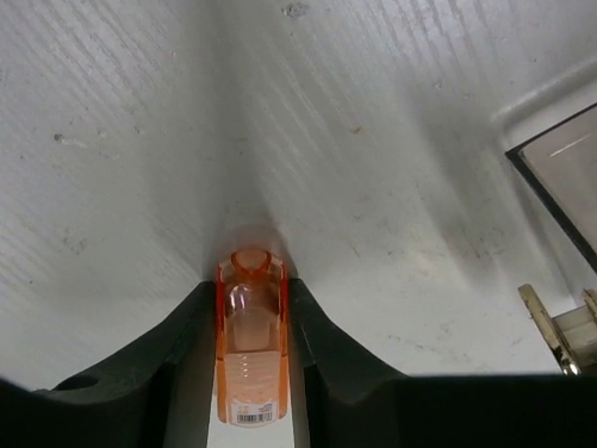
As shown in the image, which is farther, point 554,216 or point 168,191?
point 168,191

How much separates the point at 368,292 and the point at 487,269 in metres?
0.038

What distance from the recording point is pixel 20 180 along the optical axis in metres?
0.118

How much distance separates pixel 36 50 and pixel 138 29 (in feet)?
0.076

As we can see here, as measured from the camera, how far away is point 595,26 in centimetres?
10.7

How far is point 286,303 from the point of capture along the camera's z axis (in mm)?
143

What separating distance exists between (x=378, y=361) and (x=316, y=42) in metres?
0.068

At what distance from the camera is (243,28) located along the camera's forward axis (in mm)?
100

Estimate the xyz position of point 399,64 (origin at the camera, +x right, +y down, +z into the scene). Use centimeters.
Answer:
(2.3, -3.6, 10.9)

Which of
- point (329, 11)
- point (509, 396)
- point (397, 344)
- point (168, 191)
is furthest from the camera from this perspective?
point (397, 344)

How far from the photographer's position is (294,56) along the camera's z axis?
105 mm

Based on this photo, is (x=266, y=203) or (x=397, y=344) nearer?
(x=266, y=203)

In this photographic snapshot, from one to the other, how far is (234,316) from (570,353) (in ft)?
0.284

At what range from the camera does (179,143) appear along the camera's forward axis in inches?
4.55

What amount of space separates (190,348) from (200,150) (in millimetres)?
50

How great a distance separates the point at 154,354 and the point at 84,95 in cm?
6.2

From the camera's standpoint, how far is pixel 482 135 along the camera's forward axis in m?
0.122

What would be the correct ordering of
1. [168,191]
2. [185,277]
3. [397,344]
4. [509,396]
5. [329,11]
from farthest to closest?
[397,344] → [185,277] → [168,191] → [329,11] → [509,396]

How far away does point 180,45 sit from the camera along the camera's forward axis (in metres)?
0.101

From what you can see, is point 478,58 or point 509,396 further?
point 478,58

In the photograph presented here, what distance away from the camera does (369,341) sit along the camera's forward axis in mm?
172

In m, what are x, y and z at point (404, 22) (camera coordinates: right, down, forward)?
(0.023, -0.043, 0.103)

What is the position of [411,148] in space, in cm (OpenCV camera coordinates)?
(2.9, -1.9, 12.3)
